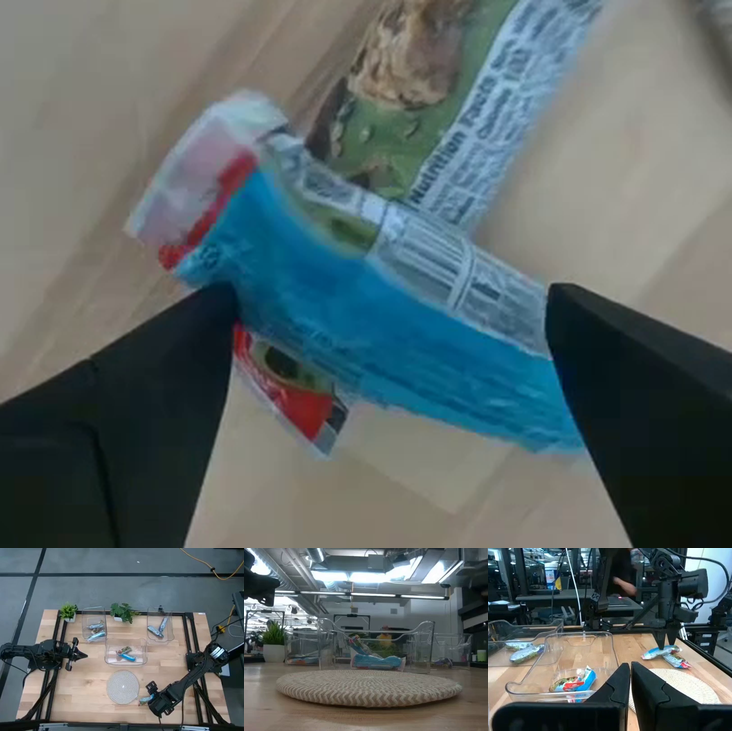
<question>Need the left-right offset of the green bar at column 471, row 67 wrt the fingertips. Answer in a sentence.</question>
<answer>Measured sideways from the fingers, the position of the green bar at column 471, row 67 is 0.7 in right.</answer>
<question>What distance is the green bar at column 471, row 67 from the camera at? Answer in a sentence.</question>
<answer>The green bar at column 471, row 67 sits 4.5 in from the camera.</answer>
